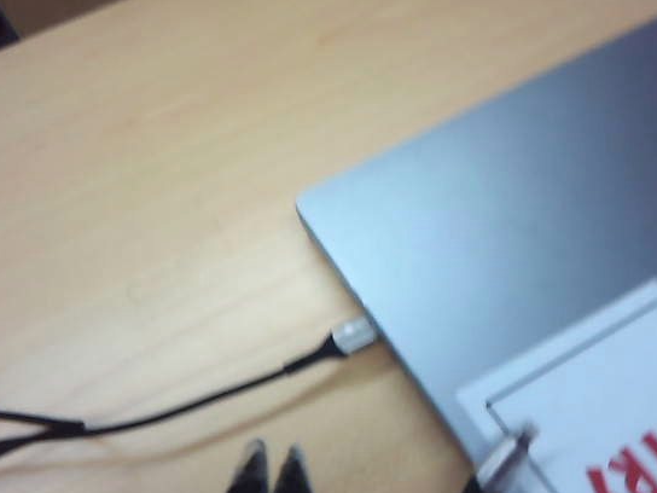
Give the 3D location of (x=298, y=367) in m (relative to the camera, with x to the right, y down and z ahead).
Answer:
(-0.012, 0.051, 0.228)

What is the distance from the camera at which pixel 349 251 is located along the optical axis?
24.9 cm

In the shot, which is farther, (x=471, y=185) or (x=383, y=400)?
(x=471, y=185)

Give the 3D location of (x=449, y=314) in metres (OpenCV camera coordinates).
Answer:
(0.048, 0.027, 0.218)

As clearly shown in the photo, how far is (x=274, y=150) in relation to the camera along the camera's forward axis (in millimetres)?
343

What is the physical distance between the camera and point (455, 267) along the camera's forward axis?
232 mm

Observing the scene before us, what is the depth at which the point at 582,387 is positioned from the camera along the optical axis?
0.623ft

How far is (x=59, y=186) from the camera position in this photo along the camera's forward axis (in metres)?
0.36

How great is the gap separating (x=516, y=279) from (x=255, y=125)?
0.21 m

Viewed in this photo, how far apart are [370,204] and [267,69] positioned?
0.629 feet

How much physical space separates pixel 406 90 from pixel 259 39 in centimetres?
14.9

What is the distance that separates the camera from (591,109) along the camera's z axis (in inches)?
11.03

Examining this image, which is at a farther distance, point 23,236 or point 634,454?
point 23,236

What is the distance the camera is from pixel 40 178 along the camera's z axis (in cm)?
37.3

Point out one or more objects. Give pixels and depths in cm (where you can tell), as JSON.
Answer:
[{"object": "plug", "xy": [352, 336], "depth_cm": 22.8}, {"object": "cable", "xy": [190, 407]}]

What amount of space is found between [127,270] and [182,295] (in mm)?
42

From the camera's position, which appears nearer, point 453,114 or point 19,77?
point 453,114

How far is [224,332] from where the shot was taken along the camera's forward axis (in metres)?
0.26
